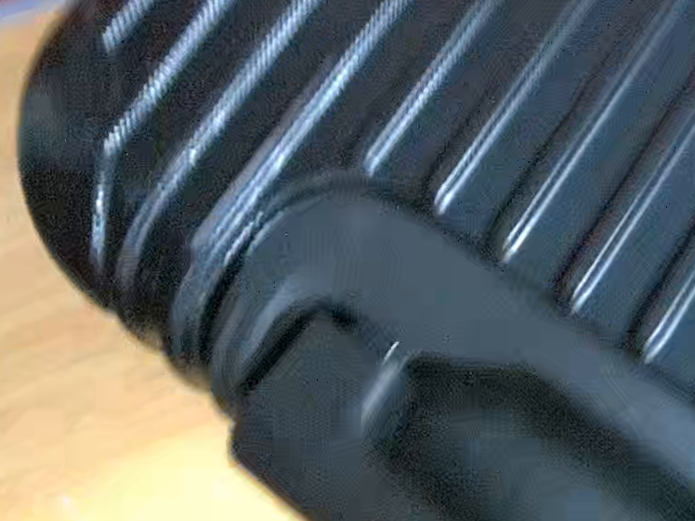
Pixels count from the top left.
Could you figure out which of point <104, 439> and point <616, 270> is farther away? point <104, 439>
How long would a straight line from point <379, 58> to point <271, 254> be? 54 millimeters
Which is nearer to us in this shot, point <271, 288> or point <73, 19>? point <271, 288>
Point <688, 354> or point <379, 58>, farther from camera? point <379, 58>
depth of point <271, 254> 161 millimeters
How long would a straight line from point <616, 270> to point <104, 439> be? 323 millimeters
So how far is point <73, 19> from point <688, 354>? 179 millimeters
